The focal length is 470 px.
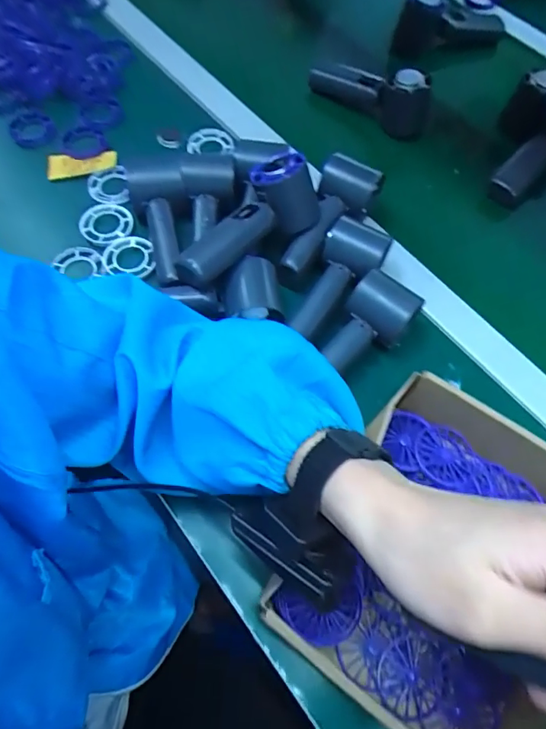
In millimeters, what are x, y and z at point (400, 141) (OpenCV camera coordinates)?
(155, -270, 571)

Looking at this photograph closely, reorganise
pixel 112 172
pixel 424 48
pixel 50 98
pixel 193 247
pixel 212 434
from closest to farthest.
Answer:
pixel 212 434 → pixel 193 247 → pixel 112 172 → pixel 50 98 → pixel 424 48

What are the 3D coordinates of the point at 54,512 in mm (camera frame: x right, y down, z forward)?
(-123, 83, 264)

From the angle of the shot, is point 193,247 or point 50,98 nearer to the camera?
point 193,247

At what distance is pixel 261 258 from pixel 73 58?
1.200ft

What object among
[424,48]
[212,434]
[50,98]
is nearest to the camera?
[212,434]

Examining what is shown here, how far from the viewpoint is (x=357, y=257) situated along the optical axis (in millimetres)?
431

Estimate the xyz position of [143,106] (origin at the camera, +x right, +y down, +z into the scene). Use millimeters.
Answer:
(-151, -299, 547)

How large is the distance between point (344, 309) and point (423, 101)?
0.947ft

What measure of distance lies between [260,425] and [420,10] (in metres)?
0.597

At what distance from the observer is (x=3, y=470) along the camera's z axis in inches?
9.32

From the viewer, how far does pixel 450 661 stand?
0.328 m

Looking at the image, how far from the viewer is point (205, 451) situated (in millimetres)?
285

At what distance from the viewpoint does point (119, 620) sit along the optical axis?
1.363 feet

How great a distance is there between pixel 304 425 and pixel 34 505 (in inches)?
6.05

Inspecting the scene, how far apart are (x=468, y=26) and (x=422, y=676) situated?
2.484ft

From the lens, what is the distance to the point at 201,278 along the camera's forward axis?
39.1 cm

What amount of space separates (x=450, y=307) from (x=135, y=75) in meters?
0.458

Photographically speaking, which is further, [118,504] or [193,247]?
[118,504]

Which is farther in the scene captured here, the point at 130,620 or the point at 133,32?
the point at 133,32

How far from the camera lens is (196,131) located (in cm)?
52.7

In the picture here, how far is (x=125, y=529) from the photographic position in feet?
1.559

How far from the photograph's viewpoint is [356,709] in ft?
1.028
